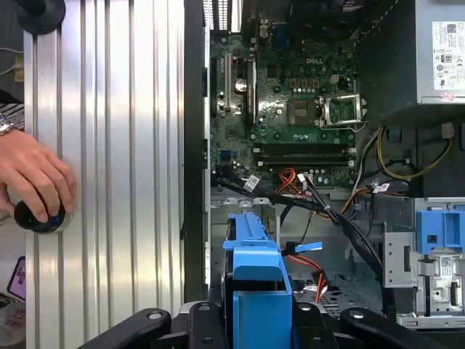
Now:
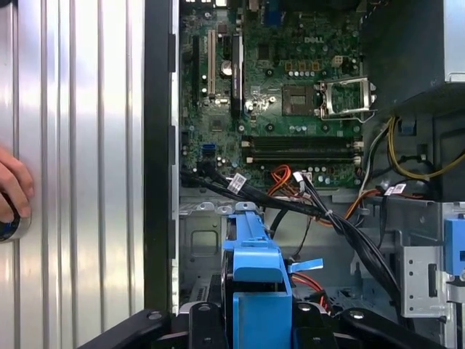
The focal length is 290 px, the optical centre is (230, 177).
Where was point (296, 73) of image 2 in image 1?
[299, 90]
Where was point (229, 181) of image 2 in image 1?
[245, 181]
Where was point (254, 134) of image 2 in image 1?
[264, 142]
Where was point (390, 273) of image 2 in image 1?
[376, 256]
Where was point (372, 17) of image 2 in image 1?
[363, 43]
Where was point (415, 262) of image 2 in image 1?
[393, 244]
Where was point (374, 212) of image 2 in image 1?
[365, 207]
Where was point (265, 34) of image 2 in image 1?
[273, 56]
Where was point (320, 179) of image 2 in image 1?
[320, 180]
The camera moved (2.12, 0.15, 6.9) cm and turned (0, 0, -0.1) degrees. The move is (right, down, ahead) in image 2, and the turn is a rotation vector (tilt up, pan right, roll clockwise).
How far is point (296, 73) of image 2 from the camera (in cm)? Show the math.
Same point in image 1: (299, 90)
Lens distortion: small
Corrected for the turn = (299, 90) rotated by (0, 0, 0.1) degrees = (299, 90)
Parallax in y = 90 - 73 = 17 px
Pixels from centre = 90 - 177 = -87 px
Depth = (focal length × move down - pixels from centre × move ahead) / parallax = (290 × 0.15 - (-87) × 6.9) / 17 = (43.5 - (-600.3)) / 17 = 643.8 / 17 = 37.9 cm
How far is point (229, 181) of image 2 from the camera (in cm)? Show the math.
Same point in image 1: (245, 181)
Lens distortion: small
Corrected for the turn = (245, 181) rotated by (0, 0, 0.1) degrees = (245, 181)
Parallax in x = 245 - 229 = 16 px
Pixels from centre = 245 - 230 = 15 px
Depth = (focal length × move right - pixels from centre × move ahead) / parallax = (290 × 2.12 - 15 × 6.9) / 16 = (614.8 - 103.5) / 16 = 511.3 / 16 = 32.0 cm
